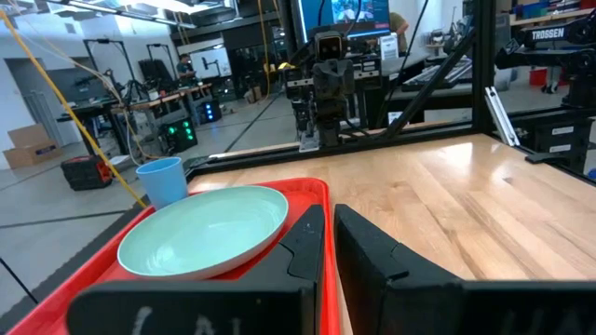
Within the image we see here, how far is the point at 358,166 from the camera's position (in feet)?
2.13

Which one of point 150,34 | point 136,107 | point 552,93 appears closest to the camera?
point 552,93

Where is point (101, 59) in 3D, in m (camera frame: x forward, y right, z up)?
(4.998, -3.325, 1.867)

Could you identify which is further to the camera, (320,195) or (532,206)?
(320,195)

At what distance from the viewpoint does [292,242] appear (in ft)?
0.24

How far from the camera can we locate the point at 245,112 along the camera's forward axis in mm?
5653

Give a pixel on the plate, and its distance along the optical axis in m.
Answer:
[207,229], 0.495 m

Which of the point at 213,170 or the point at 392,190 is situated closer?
the point at 392,190

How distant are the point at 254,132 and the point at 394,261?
438.8cm

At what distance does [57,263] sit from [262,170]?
2334 millimetres

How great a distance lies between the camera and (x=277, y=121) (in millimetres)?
4755

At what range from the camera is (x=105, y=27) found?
5.13m

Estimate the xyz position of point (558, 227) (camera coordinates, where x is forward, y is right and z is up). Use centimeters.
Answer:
(35.2, 30.3, -6.7)

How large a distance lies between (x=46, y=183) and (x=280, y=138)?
3492mm

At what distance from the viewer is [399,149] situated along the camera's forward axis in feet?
2.28

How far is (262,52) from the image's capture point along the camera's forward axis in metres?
5.51

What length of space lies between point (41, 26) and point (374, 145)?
643.1 cm

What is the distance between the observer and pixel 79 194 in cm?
357.4
